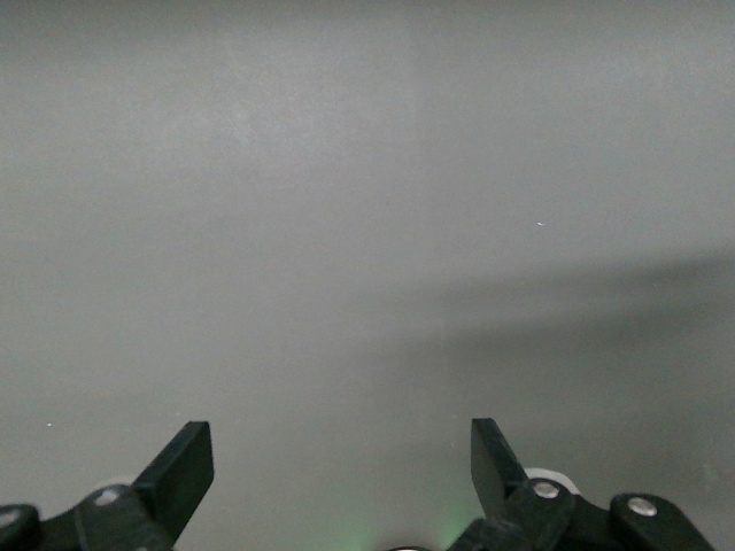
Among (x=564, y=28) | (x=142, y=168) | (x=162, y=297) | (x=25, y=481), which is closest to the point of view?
(x=564, y=28)

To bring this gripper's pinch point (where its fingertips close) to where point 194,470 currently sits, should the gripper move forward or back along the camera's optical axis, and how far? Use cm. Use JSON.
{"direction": "back", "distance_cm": 2.8}

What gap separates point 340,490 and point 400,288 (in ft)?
1.021

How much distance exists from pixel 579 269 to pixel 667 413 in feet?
0.817

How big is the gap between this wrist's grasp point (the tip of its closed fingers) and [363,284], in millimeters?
414

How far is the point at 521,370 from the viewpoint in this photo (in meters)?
0.598

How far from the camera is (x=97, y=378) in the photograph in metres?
0.606

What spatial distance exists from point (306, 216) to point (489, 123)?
24.9 centimetres

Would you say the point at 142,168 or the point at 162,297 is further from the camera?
the point at 162,297

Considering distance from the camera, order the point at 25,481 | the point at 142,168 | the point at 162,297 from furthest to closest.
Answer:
1. the point at 25,481
2. the point at 162,297
3. the point at 142,168

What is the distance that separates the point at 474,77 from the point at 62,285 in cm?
58.3

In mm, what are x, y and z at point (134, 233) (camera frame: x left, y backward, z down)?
(300, -563, -60)

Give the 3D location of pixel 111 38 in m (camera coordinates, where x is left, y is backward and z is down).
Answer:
(0.302, -0.513, -0.282)

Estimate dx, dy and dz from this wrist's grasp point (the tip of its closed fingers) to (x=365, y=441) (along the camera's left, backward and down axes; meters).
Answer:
(-0.003, -0.458, 0.163)

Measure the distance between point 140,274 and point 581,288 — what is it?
572 mm

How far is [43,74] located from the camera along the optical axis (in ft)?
1.715

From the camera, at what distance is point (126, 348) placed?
596 millimetres

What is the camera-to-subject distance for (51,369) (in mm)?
604

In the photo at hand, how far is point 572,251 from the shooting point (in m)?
0.564

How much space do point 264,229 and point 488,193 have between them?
28.2cm

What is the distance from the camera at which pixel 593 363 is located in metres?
0.595

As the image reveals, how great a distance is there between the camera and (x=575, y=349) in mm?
592

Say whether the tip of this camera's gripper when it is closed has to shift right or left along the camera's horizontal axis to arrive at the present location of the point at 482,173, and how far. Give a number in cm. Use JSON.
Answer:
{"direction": "right", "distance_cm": 14.7}

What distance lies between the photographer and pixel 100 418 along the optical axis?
619 mm

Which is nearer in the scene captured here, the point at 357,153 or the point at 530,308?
the point at 357,153

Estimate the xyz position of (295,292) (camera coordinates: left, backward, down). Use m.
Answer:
(0.098, -0.578, 0.015)

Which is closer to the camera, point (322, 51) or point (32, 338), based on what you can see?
point (322, 51)
